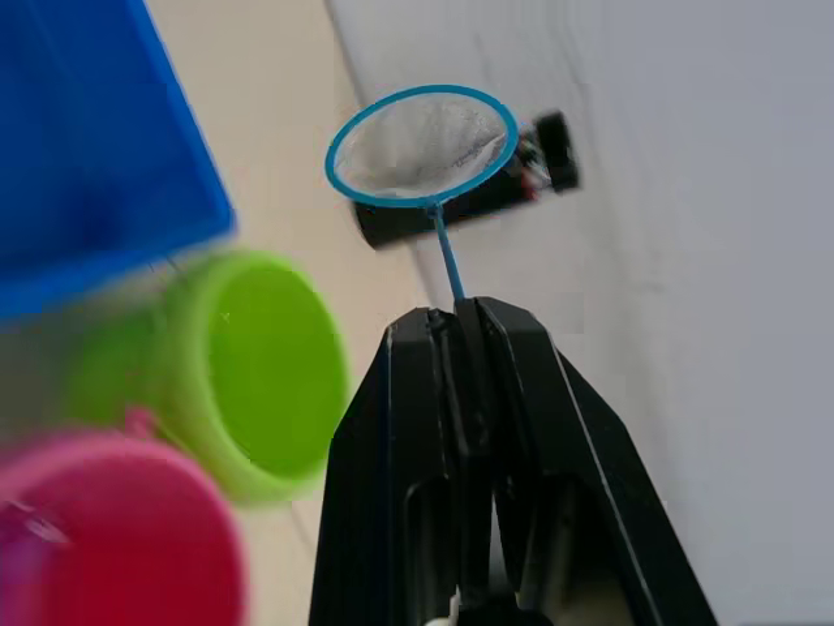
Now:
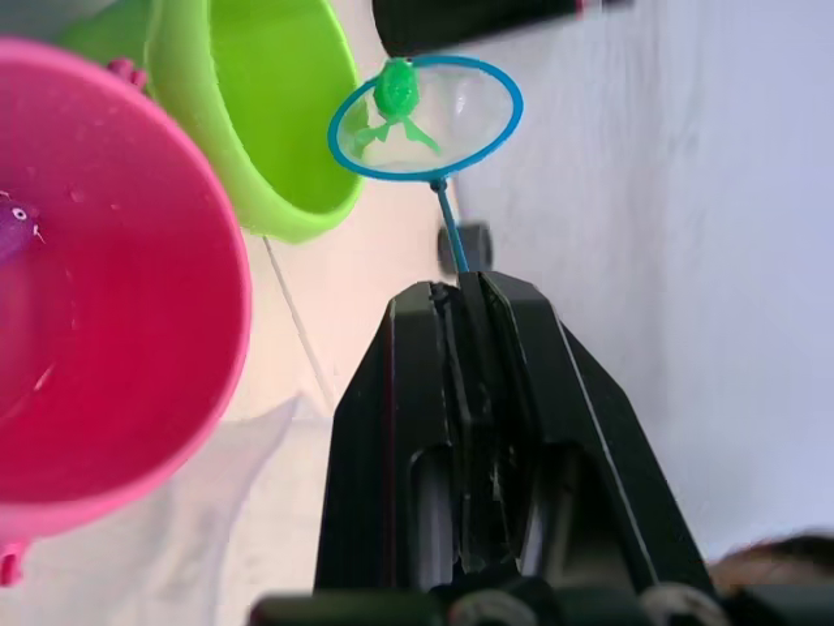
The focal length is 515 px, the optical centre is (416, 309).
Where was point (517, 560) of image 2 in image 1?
on the gripper
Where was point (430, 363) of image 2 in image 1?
on the gripper
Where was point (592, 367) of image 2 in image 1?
on the gripper
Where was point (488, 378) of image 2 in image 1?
on the gripper
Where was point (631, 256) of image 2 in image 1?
hidden
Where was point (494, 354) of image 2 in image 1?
on the gripper
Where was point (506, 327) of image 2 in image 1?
on the gripper
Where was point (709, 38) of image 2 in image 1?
[620, 154]
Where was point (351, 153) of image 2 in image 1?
moved
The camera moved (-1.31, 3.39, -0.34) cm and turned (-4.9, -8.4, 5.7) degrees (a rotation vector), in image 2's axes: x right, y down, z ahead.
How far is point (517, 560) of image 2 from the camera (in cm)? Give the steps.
In image 1: it moves with the camera, so can't triangulate
Depth by eye ≈ 6.6 cm
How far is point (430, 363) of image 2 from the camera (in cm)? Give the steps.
In image 1: it moves with the camera, so can't triangulate
Depth by eye ≈ 6.6 cm
